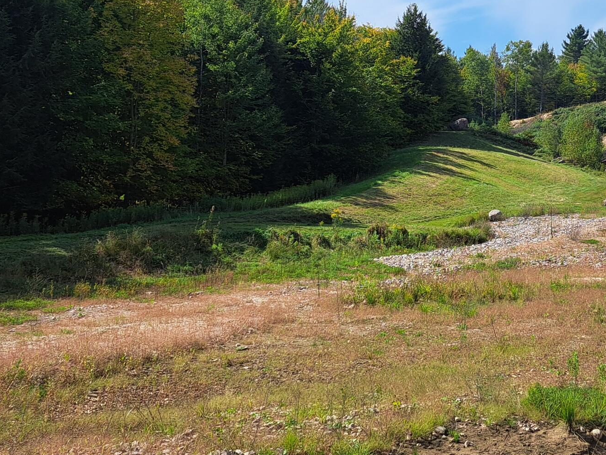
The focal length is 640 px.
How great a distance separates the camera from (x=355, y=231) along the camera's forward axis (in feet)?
94.3

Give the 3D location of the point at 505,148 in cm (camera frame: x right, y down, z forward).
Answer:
(2032, -785, 6140)

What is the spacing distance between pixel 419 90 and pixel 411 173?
21.2 meters

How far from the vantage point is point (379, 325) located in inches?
603

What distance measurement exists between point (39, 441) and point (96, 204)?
78.8 ft

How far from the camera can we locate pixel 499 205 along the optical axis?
36107 millimetres

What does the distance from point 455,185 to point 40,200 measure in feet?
81.8

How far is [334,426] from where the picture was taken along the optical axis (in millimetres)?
9260

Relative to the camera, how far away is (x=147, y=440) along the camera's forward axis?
351 inches

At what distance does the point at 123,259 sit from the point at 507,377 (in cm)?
1438

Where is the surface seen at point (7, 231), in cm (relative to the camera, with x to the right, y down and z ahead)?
(-1063, 14, 2567)

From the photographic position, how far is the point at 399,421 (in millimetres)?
9223

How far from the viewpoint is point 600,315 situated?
1499cm

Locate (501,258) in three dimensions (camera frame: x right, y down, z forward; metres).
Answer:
(7.52, 1.17, 23.22)

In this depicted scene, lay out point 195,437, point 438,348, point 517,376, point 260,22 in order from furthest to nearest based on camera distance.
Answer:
1. point 260,22
2. point 438,348
3. point 517,376
4. point 195,437

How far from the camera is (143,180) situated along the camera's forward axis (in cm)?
3423

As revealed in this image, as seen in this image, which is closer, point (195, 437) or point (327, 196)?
point (195, 437)

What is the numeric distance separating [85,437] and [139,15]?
30069 millimetres

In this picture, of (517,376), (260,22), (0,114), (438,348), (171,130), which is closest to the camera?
(517,376)

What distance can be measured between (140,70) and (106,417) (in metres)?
27.5

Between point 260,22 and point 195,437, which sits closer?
point 195,437

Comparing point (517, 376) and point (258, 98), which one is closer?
point (517, 376)

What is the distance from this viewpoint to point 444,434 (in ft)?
29.8
